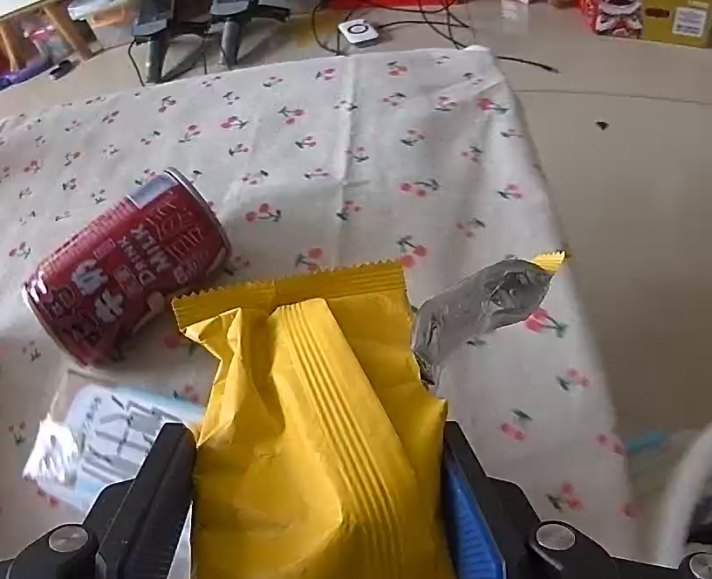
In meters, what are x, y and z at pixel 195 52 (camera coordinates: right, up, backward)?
(-0.336, 0.509, -1.036)

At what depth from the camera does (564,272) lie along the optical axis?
9.15 inches

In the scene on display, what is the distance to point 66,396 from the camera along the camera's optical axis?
0.177 metres

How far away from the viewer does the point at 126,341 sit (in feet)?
0.761

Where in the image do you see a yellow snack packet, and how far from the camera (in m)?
(318, 462), 0.101 m

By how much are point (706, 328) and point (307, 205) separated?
52.8 centimetres

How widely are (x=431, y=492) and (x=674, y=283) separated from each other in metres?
0.619

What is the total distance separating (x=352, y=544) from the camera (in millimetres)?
88

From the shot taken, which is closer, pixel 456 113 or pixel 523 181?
pixel 523 181

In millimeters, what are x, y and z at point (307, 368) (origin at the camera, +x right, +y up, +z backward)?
(-11, -18, -121)

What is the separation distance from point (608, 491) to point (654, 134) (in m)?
0.752

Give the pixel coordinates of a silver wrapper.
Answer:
(484, 309)

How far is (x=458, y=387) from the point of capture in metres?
0.203

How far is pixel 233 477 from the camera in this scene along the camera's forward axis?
0.338ft

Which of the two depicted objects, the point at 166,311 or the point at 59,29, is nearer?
the point at 166,311

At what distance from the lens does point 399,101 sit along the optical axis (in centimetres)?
30.5

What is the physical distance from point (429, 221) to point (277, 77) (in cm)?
16.4

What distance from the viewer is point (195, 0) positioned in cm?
100.1
